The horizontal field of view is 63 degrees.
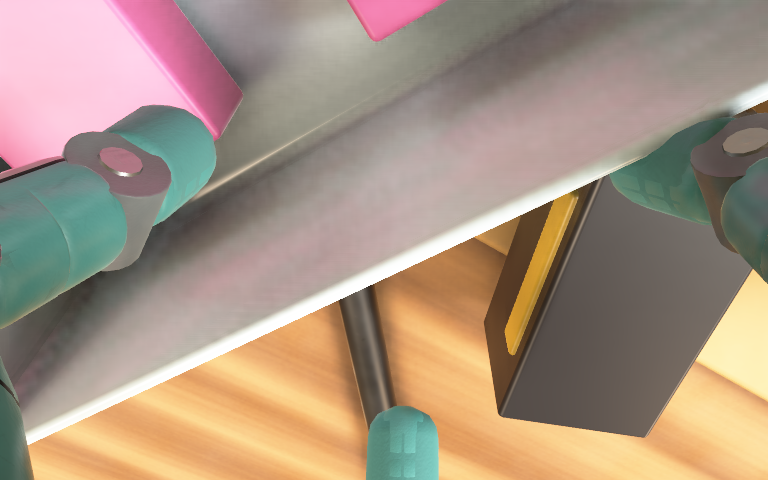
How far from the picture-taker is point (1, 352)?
6.83 inches

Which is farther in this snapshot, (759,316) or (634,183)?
(759,316)

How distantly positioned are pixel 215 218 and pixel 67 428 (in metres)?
0.179

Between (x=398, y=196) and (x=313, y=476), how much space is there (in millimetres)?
229

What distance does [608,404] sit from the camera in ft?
0.659

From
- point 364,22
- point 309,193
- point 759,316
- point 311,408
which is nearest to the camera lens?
point 364,22

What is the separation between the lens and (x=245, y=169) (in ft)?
0.676

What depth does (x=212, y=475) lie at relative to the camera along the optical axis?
324 millimetres

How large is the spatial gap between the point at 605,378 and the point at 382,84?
113 millimetres

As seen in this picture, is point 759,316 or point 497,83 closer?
point 497,83

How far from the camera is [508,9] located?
176 mm

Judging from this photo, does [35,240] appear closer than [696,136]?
Yes

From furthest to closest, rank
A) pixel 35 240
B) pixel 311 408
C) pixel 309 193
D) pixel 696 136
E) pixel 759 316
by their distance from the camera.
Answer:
pixel 311 408
pixel 759 316
pixel 309 193
pixel 696 136
pixel 35 240

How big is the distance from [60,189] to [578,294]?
136 millimetres

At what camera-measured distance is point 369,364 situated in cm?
26.0

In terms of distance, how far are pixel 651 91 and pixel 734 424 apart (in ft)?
0.784

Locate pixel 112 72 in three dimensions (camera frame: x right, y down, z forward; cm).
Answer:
(-6.5, -4.0, 15.1)

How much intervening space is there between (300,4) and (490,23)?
54mm

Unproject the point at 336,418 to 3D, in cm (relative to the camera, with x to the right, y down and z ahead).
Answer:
(-2.2, 8.4, 29.7)

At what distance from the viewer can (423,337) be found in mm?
267

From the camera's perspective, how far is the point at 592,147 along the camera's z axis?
0.112m

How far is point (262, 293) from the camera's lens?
13.9 centimetres

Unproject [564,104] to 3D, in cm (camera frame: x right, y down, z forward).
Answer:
(3.7, -2.8, 12.9)
